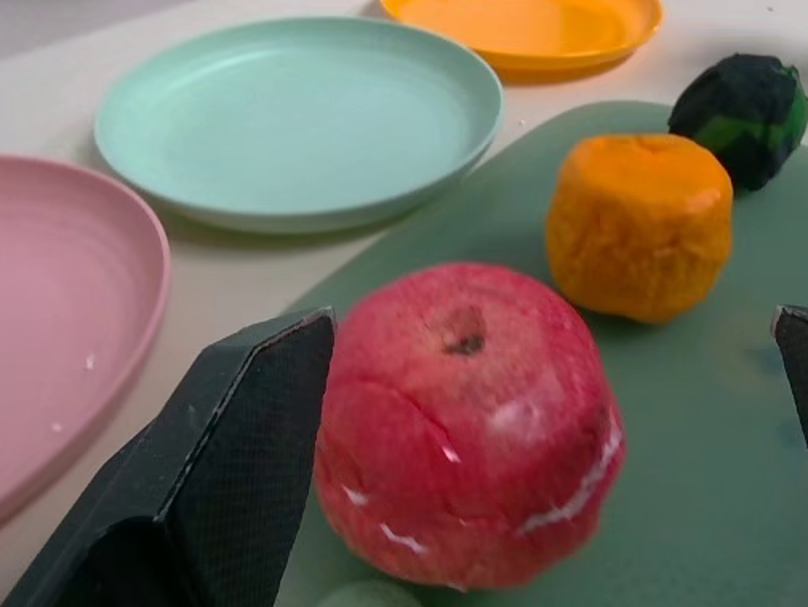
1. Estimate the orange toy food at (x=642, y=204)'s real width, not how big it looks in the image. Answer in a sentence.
To fit around the orange toy food at (x=642, y=204), the fingers should spread 0.062 m.
